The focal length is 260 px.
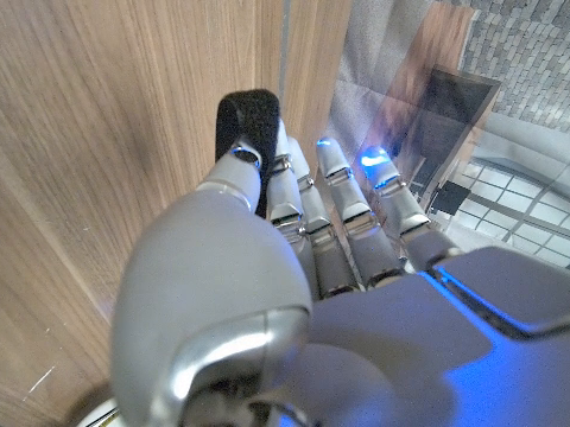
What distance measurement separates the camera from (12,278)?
187mm

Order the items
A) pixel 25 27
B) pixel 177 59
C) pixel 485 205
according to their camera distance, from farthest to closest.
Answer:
pixel 485 205 → pixel 177 59 → pixel 25 27

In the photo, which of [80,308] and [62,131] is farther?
[80,308]

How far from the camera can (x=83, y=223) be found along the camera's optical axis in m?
0.22

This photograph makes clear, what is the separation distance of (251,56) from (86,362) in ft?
1.27

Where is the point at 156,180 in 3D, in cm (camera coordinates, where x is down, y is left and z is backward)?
(-3.1, 13.7, -27.4)

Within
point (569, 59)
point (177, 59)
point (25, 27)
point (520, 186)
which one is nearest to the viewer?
point (25, 27)

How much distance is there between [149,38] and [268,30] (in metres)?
0.18

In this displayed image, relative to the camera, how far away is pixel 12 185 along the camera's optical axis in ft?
0.56

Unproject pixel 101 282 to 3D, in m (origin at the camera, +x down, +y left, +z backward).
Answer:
(0.066, 0.189, -0.259)

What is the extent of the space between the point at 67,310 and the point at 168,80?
0.22m

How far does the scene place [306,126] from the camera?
59.1 centimetres

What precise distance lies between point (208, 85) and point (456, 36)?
0.49m

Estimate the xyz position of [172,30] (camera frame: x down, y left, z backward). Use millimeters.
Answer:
(-146, 98, -232)

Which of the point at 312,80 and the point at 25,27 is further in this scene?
the point at 312,80

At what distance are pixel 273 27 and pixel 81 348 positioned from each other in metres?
0.42

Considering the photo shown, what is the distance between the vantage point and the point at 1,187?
0.17 meters

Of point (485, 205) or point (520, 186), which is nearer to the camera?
point (520, 186)

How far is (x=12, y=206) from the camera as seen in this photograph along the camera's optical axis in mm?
173

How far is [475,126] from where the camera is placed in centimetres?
57.2

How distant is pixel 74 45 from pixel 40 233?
5.02 inches

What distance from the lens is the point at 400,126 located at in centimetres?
64.2

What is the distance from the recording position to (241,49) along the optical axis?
318mm
